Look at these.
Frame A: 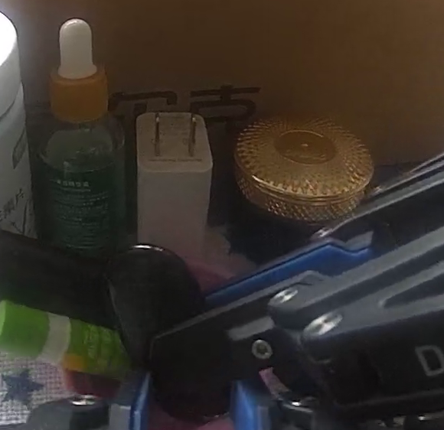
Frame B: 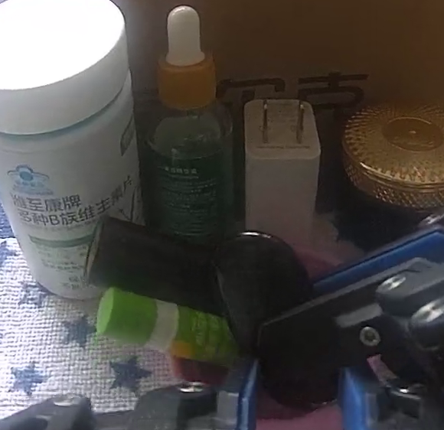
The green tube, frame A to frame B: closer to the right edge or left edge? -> right edge
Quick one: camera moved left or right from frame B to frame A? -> right
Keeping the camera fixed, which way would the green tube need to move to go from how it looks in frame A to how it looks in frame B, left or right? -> right
